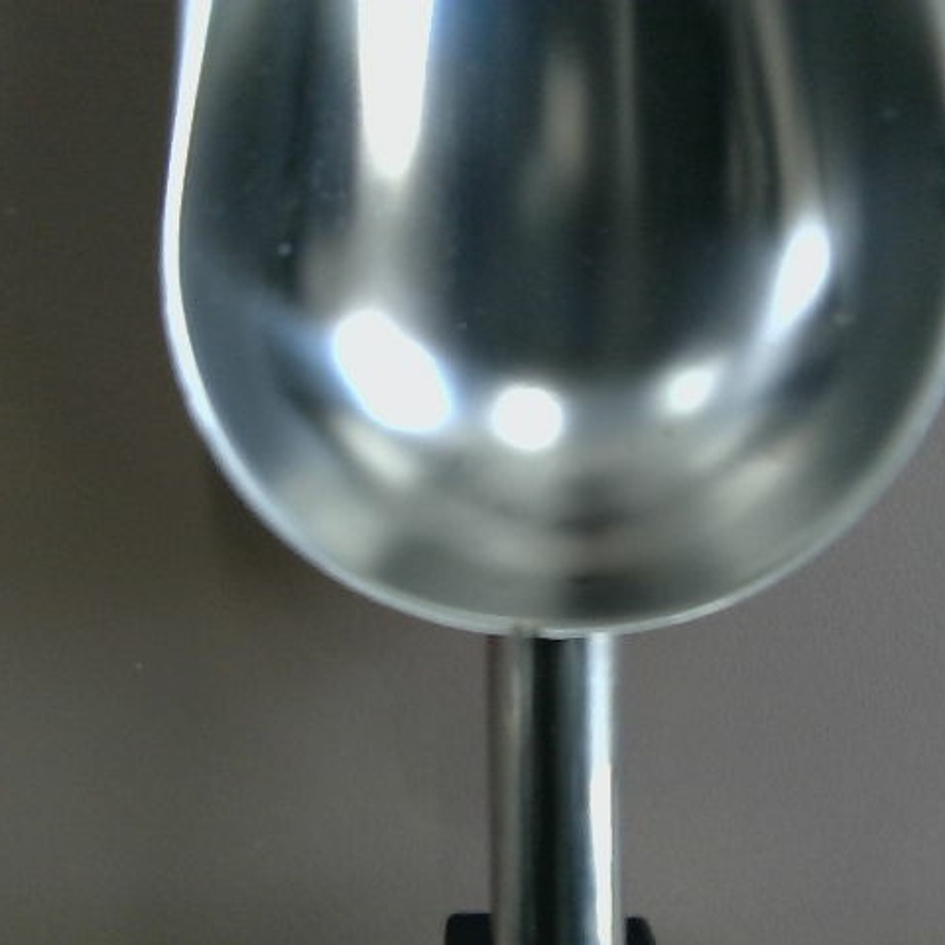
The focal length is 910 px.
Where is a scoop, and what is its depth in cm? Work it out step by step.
Position in the image: (569, 304)
Edge pixels: (225, 472), (894, 472)
Size in the image = 894 - 225 = 669 px
True size ≈ 9.5 cm
Depth = focal length × true size / size in the image = 910 × 9.5 / 669 = 12.9 cm
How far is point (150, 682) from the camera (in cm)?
16.8
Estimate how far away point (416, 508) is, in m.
0.122
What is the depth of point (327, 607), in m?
0.164
